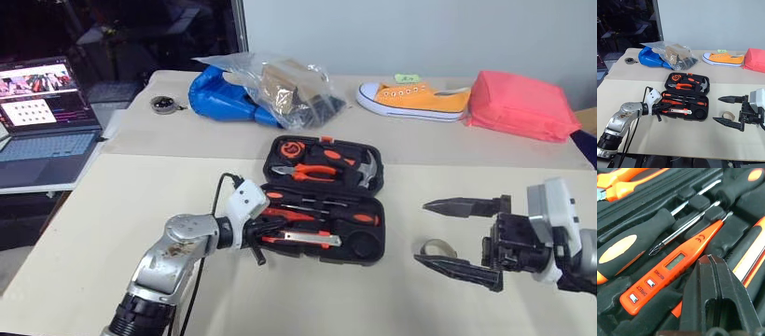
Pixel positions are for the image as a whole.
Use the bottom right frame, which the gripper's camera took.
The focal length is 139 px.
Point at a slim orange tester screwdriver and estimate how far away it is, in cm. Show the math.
Location: (673, 269)
Edge pixels: (624, 309), (721, 220)
Apparent span = sqrt((721 - 624)^2 + (309 - 220)^2) = 132 px
Actual span: about 10.3 cm
Distance = focal length * actual span / apparent span = 139 * 10.3 / 132 = 10.8 cm
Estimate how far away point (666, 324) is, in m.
0.08
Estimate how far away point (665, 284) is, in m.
0.10
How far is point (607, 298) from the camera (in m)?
0.09
